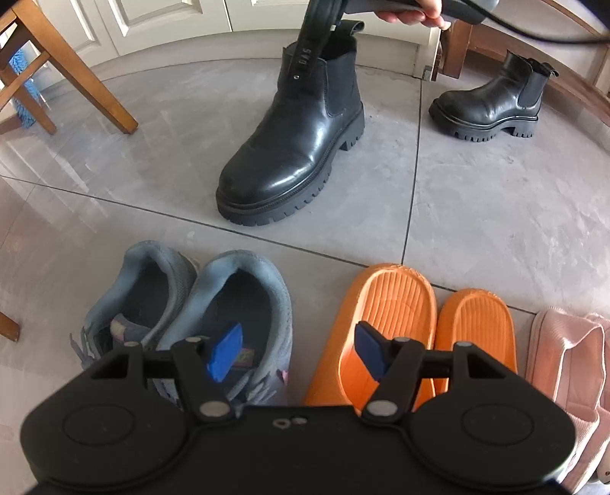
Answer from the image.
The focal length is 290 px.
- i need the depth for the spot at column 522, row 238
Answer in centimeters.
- approximately 28.5 centimeters
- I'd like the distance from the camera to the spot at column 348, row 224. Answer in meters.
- approximately 0.311 meters
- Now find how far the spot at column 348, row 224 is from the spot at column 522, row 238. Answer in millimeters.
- approximately 234 millimeters
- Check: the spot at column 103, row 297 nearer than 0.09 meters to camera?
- no
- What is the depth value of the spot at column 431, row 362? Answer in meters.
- approximately 0.088 meters
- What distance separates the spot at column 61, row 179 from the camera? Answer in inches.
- approximately 16.6 inches
